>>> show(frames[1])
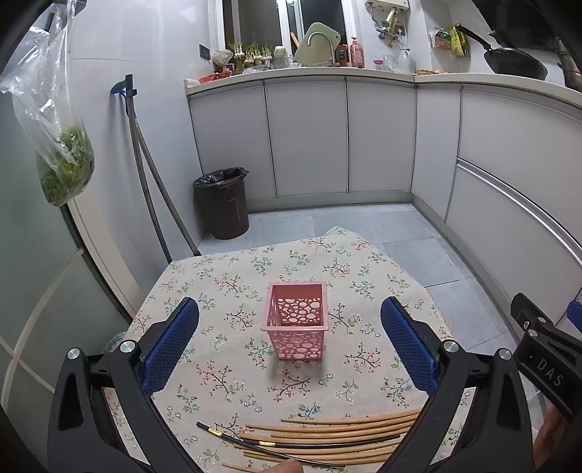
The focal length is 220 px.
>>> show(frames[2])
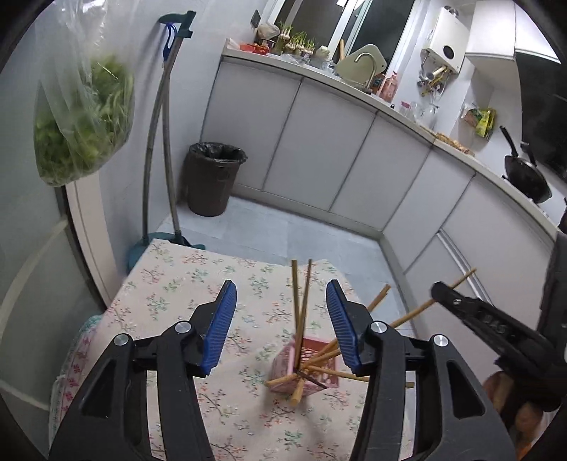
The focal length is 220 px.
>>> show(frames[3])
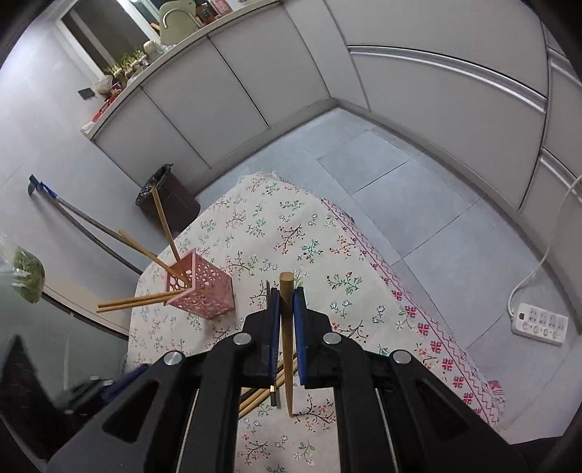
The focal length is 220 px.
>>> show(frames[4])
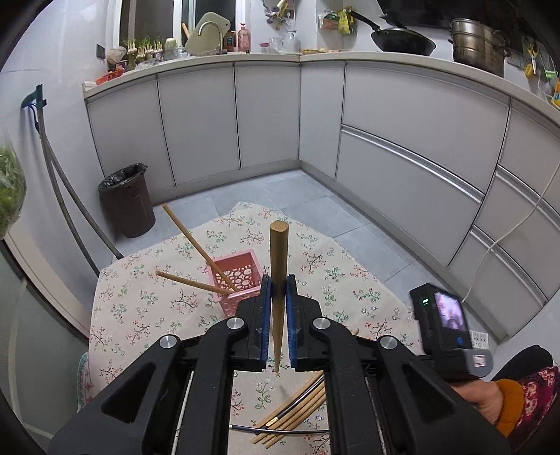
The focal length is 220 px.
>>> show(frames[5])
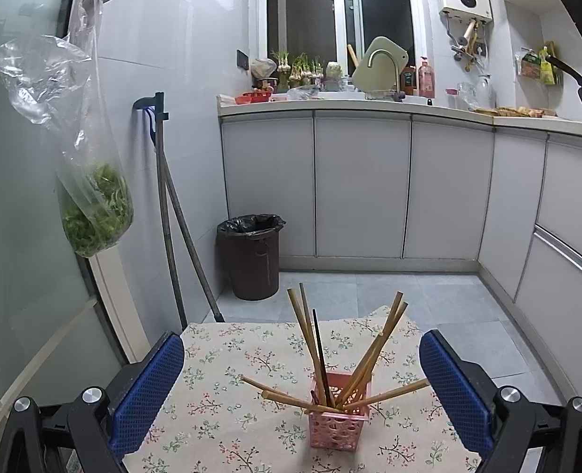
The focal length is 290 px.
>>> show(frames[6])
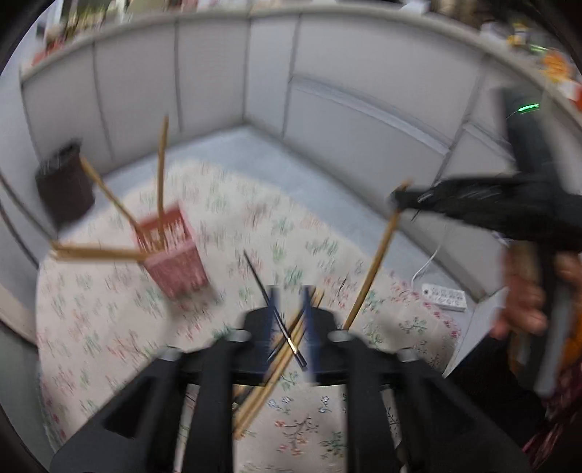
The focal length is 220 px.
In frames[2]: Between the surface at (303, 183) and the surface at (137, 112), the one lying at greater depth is the surface at (303, 183).
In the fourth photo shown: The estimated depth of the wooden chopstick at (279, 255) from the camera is 10.2 centimeters.
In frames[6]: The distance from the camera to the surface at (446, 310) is 61.0 centimeters.
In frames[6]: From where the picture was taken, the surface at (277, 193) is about 46.1 centimeters away.
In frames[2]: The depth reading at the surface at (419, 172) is 106.6 centimeters.
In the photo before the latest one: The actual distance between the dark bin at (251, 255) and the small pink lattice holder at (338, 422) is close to 83.8 centimeters.
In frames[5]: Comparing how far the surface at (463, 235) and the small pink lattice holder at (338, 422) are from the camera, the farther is the surface at (463, 235).
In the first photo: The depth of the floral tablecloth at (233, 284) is 44.0 centimeters.
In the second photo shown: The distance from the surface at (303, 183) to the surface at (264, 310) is 87.3 centimeters.
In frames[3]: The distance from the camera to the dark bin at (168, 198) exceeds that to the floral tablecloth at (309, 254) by 61.8 centimeters.
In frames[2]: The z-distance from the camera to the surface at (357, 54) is 95.0 centimeters.
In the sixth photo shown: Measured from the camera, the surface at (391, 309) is 31.2 centimeters away.
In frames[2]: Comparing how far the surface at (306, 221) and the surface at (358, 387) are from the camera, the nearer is the surface at (358, 387).
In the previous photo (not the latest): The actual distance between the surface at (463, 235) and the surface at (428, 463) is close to 115.0 centimeters.
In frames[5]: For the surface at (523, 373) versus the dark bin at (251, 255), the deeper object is the dark bin at (251, 255).
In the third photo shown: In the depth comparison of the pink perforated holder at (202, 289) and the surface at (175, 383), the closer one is the surface at (175, 383).
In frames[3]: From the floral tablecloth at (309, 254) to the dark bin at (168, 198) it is 90.0 centimeters.
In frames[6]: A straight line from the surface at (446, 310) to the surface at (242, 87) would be 146.8 centimeters long.
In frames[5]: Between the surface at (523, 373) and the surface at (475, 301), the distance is 45.4 centimeters.
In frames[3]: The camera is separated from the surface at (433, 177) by 61.9 centimeters.
